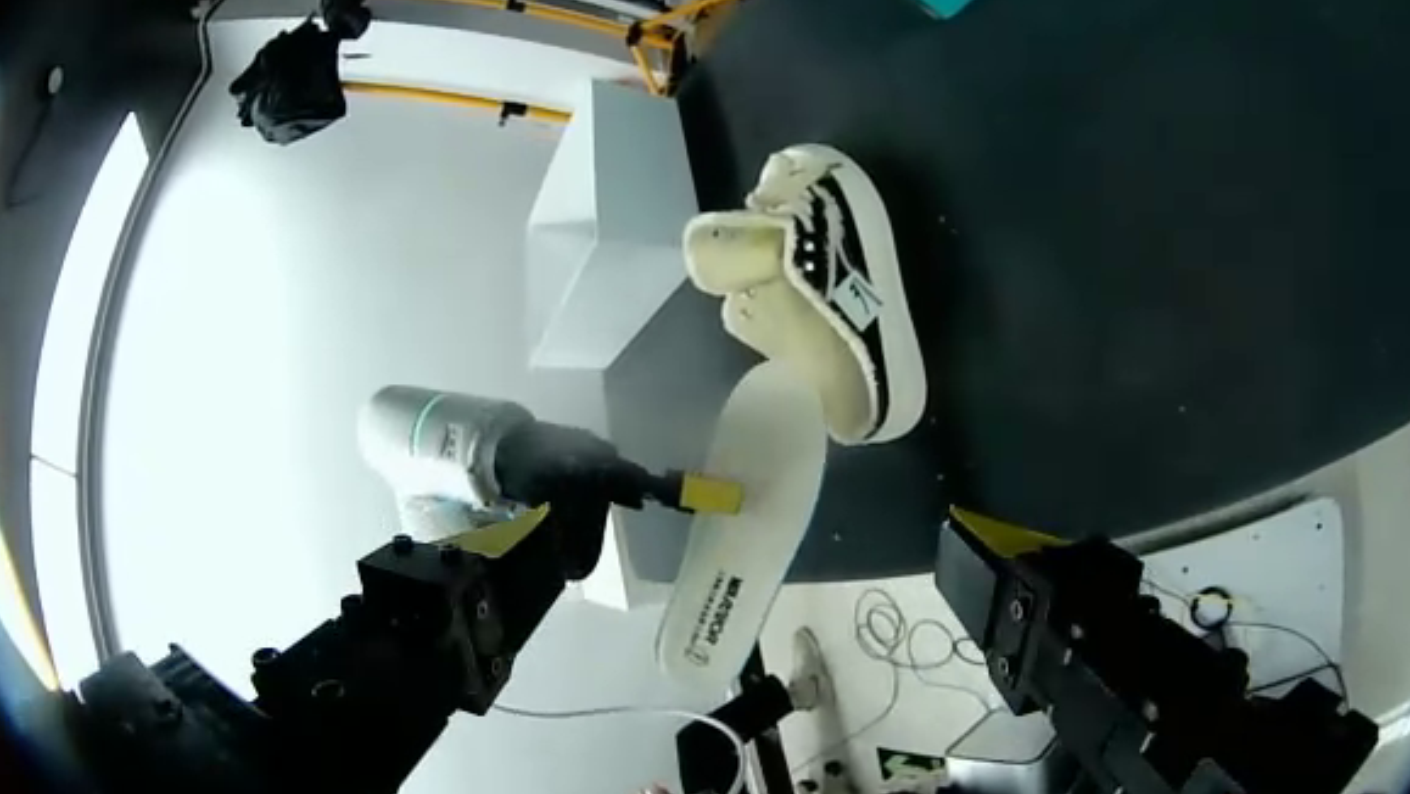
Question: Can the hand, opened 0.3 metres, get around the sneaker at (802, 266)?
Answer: Yep.

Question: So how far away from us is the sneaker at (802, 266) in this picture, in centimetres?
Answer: I'd say 33.2 centimetres.

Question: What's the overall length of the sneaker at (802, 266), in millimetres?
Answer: Roughly 209 millimetres.

